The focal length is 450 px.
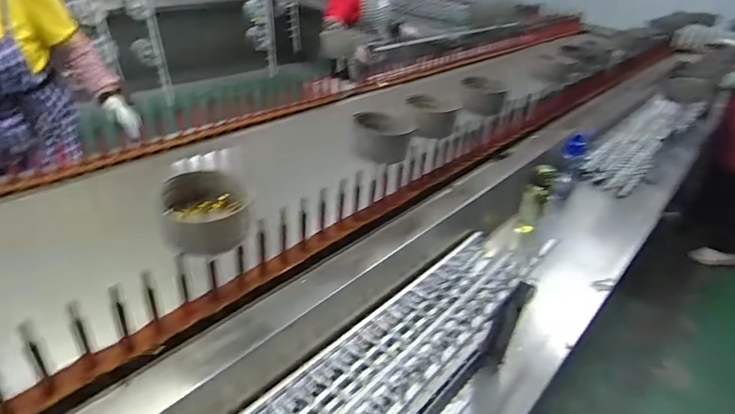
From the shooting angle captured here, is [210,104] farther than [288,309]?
Yes

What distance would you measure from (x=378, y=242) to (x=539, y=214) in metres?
0.63

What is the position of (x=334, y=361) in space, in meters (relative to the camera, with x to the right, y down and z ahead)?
(-0.065, 0.303, 0.884)

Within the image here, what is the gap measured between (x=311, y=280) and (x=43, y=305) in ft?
1.51

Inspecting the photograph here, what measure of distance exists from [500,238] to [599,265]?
17.85 inches

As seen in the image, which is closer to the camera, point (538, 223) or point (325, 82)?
point (538, 223)

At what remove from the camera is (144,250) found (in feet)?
2.14

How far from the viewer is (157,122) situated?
128.0cm

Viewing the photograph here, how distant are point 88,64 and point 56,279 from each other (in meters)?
1.18

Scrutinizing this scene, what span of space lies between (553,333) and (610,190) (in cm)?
61.9

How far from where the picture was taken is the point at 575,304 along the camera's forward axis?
1594 mm

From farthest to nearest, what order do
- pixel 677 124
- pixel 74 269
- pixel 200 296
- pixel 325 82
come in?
1. pixel 677 124
2. pixel 325 82
3. pixel 200 296
4. pixel 74 269

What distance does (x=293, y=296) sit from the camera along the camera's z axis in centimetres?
89.3

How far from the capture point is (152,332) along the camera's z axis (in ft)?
2.40

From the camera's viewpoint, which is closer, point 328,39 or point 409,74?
point 328,39

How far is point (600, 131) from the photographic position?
6.538 feet

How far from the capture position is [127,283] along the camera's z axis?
0.66 metres

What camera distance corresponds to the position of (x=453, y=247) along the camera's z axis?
1.21m

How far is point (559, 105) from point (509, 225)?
76.5 cm

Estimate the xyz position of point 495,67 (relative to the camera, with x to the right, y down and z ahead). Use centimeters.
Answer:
(57.0, -62.1, 200.9)

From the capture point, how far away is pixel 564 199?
5.578ft

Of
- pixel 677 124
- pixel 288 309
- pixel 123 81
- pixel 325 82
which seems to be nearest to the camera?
pixel 288 309

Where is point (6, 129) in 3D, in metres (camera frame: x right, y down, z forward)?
(-1.141, -0.243, 1.421)
